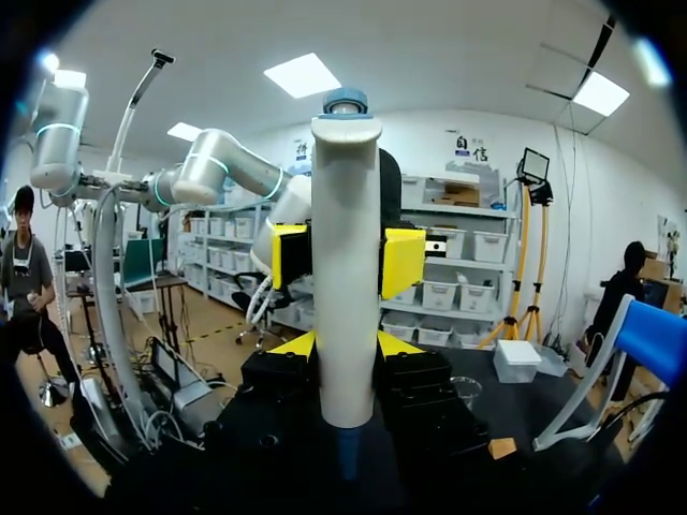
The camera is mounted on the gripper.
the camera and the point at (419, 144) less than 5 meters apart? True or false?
True.
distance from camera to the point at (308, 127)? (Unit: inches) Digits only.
108.0
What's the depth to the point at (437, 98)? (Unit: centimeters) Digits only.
188.5
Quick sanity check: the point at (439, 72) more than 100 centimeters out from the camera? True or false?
True.
